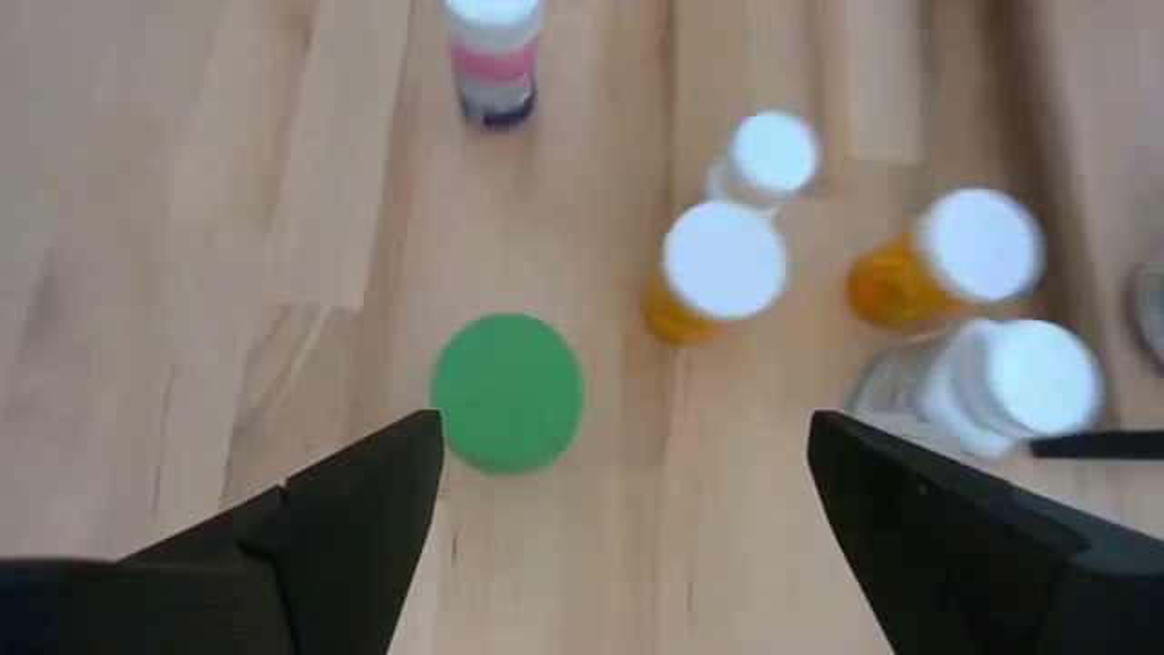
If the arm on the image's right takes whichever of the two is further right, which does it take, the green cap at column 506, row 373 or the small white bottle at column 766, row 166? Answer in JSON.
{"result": "the small white bottle"}
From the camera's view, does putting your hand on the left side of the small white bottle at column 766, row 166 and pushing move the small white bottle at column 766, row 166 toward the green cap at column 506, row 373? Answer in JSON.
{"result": "no"}
